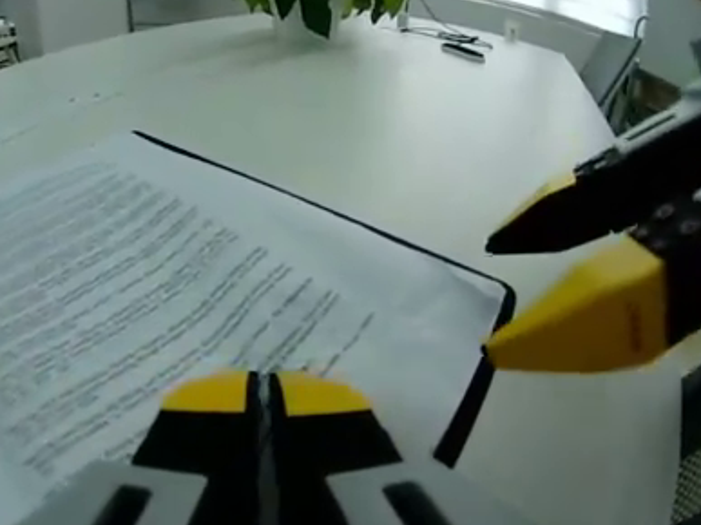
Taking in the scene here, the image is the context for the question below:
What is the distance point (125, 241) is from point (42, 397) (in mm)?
88

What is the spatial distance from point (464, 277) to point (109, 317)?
0.151 meters

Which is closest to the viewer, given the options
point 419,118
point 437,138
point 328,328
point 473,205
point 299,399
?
point 299,399

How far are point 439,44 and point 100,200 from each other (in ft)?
2.993

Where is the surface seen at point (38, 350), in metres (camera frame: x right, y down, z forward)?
(-0.113, 0.040, 0.106)

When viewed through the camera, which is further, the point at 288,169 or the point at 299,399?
the point at 288,169

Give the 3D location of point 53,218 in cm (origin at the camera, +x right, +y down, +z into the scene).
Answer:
(-16.0, -1.9, 16.1)

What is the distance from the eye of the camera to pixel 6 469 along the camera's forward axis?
7.1 cm

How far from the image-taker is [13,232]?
14.6 cm

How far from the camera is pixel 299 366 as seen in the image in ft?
0.416

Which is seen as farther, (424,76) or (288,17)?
(288,17)

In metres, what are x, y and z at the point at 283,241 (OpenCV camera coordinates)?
(-0.031, -0.010, 0.175)

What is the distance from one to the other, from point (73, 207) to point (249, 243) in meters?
0.109

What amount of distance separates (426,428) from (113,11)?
9.946 feet

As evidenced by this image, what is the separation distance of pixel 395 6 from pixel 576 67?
1.599m

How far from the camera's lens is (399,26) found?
3.442ft

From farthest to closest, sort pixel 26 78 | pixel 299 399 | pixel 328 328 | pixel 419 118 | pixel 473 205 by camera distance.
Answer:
pixel 26 78 → pixel 419 118 → pixel 473 205 → pixel 328 328 → pixel 299 399

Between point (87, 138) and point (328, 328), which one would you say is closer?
point (328, 328)

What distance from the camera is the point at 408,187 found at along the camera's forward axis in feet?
0.827

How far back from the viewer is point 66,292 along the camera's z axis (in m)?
0.129

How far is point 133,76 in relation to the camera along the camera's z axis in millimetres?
418

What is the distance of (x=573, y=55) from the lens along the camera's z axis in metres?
1.619

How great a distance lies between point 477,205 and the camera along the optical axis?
245 mm
